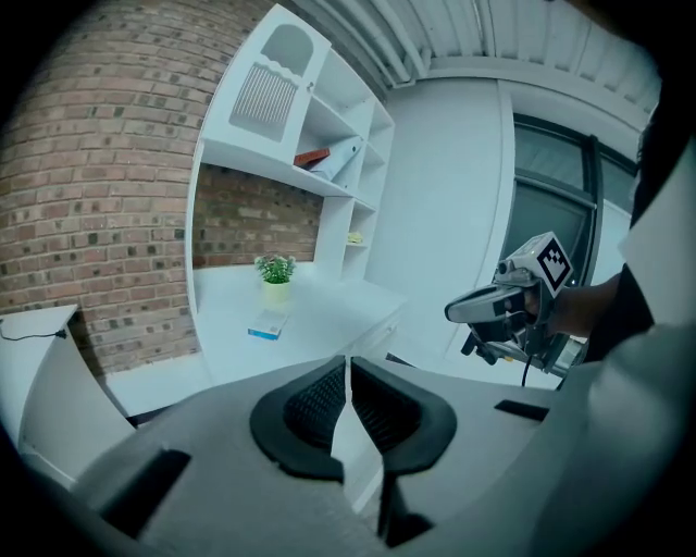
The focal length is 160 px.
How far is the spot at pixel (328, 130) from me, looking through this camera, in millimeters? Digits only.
664
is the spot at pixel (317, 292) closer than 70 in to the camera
yes
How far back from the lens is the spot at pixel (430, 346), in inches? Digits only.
48.0
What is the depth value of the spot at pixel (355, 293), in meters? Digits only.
0.895
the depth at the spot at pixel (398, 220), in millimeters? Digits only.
1256
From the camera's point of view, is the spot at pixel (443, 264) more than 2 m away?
no
